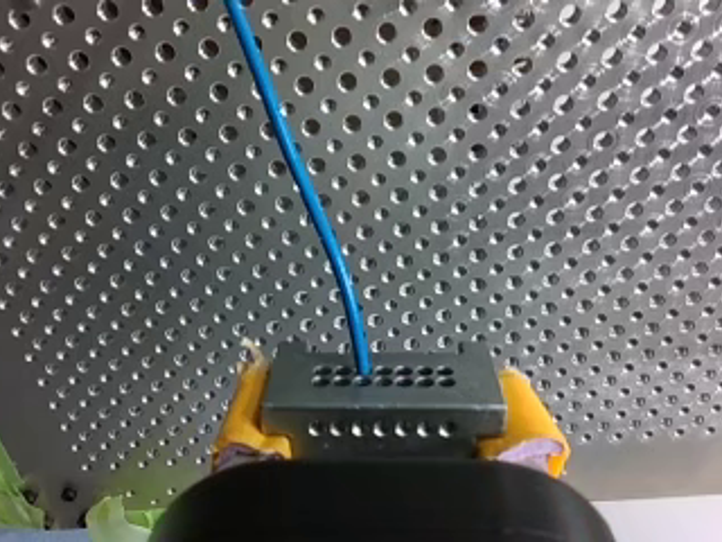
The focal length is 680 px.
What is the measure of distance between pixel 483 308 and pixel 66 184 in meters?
0.232

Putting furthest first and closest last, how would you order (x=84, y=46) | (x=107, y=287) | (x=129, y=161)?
1. (x=107, y=287)
2. (x=129, y=161)
3. (x=84, y=46)

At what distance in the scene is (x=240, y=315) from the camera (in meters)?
0.394

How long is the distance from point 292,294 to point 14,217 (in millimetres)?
150

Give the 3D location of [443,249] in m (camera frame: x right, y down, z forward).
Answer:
(0.045, -0.012, 0.367)

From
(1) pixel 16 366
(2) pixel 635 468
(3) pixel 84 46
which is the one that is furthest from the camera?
(2) pixel 635 468

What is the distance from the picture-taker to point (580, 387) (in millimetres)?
420

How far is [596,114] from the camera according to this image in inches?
12.70

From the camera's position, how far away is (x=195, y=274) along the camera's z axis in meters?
0.383

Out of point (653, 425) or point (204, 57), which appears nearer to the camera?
point (204, 57)

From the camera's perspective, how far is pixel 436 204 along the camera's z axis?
0.351 metres

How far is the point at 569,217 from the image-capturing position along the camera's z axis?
35.4cm

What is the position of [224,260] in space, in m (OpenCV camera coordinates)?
(-0.075, -0.005, 0.373)

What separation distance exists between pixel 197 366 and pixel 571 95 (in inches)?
10.33

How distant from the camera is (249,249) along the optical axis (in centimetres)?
36.9

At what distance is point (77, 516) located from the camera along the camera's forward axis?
50.0 cm

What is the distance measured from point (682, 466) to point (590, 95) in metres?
0.281

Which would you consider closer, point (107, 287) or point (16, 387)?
point (107, 287)

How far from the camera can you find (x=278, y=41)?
1.011 ft

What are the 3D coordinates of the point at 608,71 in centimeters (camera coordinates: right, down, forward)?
(11.3, -9.1, 31.2)

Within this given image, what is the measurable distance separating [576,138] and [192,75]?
184mm

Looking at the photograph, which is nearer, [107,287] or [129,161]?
[129,161]

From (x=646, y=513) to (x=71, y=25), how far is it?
18.86 inches
